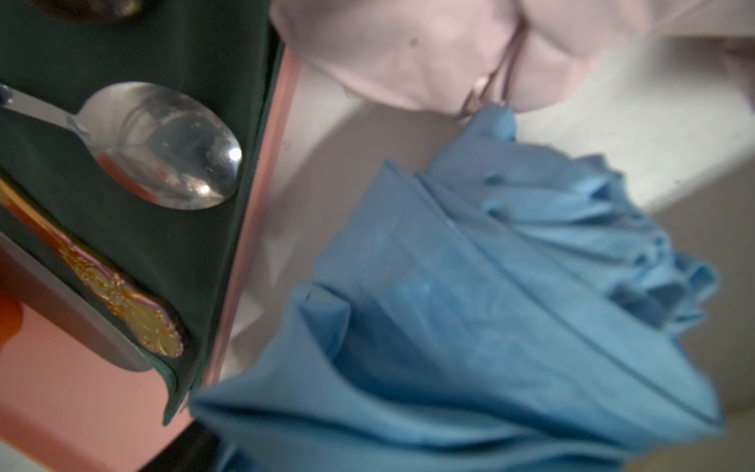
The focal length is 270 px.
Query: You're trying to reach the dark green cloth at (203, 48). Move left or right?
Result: left
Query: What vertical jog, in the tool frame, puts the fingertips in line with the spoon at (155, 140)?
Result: up by 7.3 cm
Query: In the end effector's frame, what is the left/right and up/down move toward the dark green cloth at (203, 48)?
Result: left by 5.3 cm; up by 9.8 cm
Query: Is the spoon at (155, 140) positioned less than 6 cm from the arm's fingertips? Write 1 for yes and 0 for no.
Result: 0
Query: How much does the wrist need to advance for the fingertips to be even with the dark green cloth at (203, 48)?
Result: 3.5 cm
